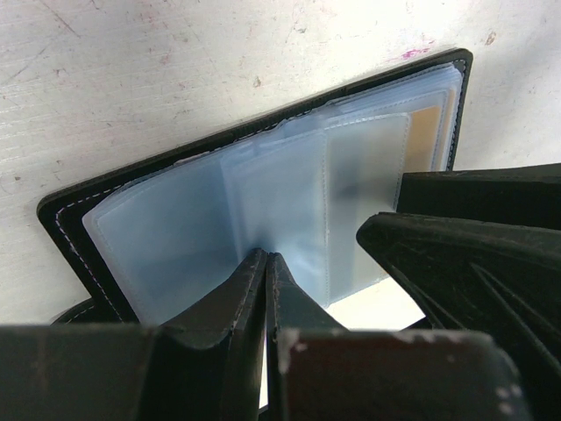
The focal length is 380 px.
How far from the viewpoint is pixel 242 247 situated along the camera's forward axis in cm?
14.0

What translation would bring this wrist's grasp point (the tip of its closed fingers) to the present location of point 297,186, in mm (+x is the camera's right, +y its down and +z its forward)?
(12, -27, -11)

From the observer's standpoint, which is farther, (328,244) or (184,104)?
(328,244)

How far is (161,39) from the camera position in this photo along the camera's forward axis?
96 mm

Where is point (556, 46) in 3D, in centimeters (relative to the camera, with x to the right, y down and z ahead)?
(13.0, -7.8, 17.8)

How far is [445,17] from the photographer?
0.137m

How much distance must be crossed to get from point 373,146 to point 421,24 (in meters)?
0.045

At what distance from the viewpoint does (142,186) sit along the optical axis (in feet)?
0.363

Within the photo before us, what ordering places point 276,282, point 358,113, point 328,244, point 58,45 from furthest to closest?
point 328,244
point 358,113
point 276,282
point 58,45

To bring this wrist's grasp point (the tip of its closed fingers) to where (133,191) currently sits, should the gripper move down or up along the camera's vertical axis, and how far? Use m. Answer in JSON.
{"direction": "up", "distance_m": 0.024}

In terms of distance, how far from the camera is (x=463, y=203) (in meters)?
0.138

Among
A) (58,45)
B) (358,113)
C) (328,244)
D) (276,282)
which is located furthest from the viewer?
(328,244)

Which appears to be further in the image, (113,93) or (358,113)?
(358,113)

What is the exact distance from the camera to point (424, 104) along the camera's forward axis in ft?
0.486

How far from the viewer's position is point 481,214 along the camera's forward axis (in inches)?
5.35

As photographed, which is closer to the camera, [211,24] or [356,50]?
[211,24]

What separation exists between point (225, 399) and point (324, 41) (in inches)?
4.08

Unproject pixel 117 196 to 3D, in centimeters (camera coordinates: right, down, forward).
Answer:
(-4.7, -0.4, 10.8)

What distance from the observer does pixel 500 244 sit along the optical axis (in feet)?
0.332

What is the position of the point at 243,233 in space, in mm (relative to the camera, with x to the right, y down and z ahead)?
(-13, 8, 137)

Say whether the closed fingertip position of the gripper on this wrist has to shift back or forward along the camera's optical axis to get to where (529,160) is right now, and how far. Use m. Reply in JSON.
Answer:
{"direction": "forward", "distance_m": 0.079}

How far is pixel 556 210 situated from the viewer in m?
0.123

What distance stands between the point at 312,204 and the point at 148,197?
0.200 ft

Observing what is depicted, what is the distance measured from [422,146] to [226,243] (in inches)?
3.53

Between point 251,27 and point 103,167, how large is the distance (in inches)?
2.23

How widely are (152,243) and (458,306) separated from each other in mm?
97

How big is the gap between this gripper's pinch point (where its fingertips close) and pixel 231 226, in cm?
2.4
